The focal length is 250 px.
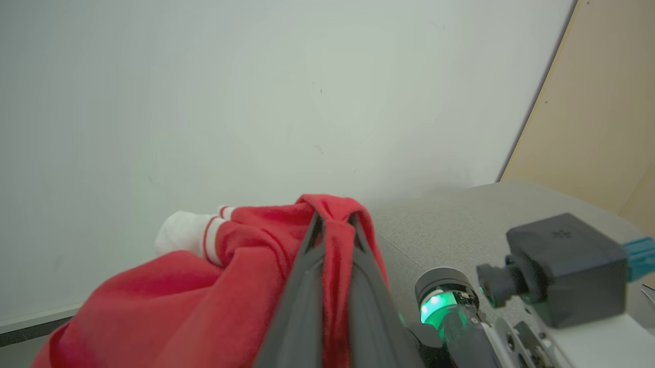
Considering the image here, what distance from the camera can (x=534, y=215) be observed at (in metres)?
0.669

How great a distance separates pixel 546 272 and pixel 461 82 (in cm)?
111.9

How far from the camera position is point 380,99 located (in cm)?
80.1

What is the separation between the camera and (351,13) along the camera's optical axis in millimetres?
630

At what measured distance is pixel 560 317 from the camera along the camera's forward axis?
0.093 meters

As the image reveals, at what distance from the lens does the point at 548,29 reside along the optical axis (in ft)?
3.975

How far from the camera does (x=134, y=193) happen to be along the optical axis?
0.532 metres

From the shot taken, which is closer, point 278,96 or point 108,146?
point 108,146

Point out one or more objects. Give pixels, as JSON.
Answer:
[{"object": "fabric", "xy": [205, 276]}]

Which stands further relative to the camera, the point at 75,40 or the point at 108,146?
the point at 108,146

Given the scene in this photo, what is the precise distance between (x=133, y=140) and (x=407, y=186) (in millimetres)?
954

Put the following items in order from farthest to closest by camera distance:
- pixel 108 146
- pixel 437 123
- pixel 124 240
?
pixel 437 123
pixel 124 240
pixel 108 146

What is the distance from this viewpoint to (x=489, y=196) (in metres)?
0.768

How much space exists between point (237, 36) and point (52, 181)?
46.1 centimetres

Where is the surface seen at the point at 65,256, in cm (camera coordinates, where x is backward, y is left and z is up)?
(-50.2, 56.2, -13.2)

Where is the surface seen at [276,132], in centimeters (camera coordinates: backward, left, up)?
(-65.5, 13.5, 16.6)

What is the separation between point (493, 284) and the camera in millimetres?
107

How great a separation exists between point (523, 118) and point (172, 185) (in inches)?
72.35
